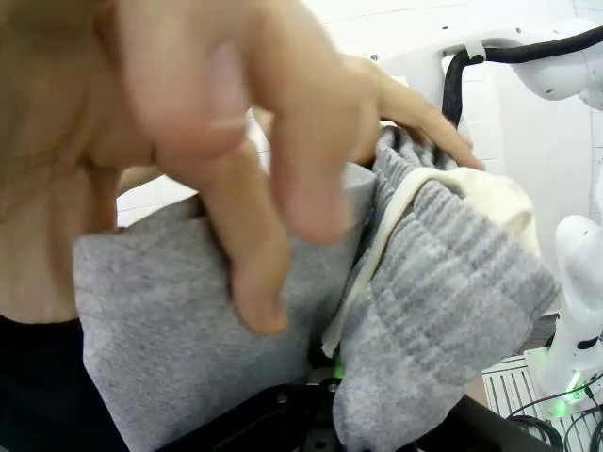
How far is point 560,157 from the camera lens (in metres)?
1.362

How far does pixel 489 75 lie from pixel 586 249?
121.8 centimetres

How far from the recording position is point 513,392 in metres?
0.624

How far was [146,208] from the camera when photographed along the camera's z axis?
202.4 cm

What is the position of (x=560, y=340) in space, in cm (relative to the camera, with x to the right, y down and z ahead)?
(55.2, 23.4, 54.8)

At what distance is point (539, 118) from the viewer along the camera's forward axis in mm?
1326

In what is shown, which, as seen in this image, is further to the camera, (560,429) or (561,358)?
(561,358)

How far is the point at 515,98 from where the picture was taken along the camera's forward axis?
1329 mm

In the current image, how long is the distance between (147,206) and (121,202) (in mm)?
231

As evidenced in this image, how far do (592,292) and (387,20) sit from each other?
57.70 inches

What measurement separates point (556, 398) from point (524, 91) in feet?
4.603

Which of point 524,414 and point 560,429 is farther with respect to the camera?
point 524,414

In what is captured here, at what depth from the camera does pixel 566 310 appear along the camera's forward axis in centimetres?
52.3

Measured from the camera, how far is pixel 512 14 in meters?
1.203

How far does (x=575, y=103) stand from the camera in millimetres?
1233

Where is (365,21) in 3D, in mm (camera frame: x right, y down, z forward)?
(310, -1011, 1410)

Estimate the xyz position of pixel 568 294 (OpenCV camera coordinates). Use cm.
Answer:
(53.5, 12.7, 52.3)

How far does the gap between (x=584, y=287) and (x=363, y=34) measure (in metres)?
1.447

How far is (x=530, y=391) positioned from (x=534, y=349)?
147 mm

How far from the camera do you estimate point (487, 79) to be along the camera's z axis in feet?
4.389
